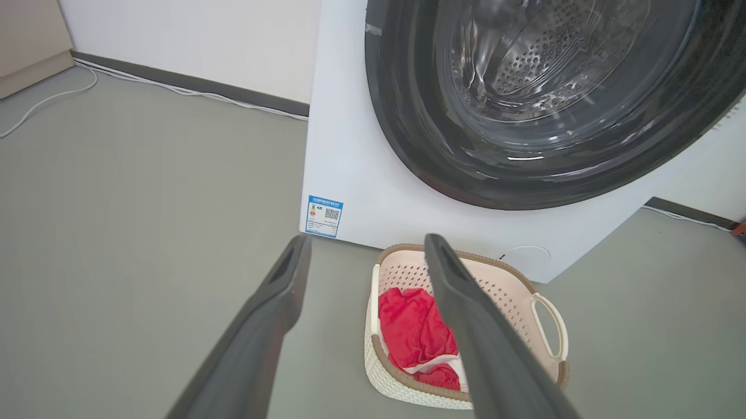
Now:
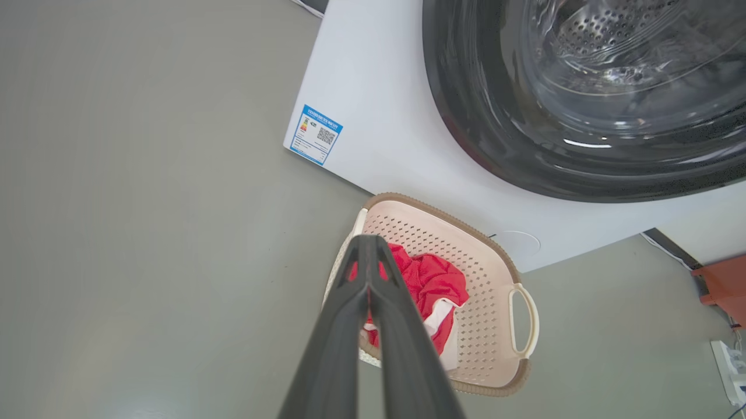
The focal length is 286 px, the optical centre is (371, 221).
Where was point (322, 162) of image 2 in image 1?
[334, 235]
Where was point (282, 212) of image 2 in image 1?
[311, 287]
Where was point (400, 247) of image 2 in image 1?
[420, 289]
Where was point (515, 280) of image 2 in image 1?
[532, 291]
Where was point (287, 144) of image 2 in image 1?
[302, 229]
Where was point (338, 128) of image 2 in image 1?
[339, 205]
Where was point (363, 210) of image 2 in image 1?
[376, 266]
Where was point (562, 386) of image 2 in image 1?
[632, 388]
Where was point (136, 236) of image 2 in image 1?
[198, 336]
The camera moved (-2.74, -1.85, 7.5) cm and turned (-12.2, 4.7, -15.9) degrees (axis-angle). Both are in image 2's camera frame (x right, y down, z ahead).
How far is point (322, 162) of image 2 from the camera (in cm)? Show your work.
Same point in image 1: (334, 235)
Lens distortion: small
With the camera's turn undone = (334, 235) rotated by (12.2, -4.7, 15.9) degrees = (315, 160)
Parallax in x = 315 - 322 = -7 px, too small to triangulate
Depth by eye ~ 58.4 cm
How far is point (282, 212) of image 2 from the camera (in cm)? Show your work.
Same point in image 1: (311, 287)
Lens distortion: small
With the camera's turn undone = (311, 287) rotated by (12.2, -4.7, 15.9) degrees = (280, 204)
Parallax in y = 204 - 212 = -8 px, too small to triangulate
Depth by eye ~ 51.7 cm
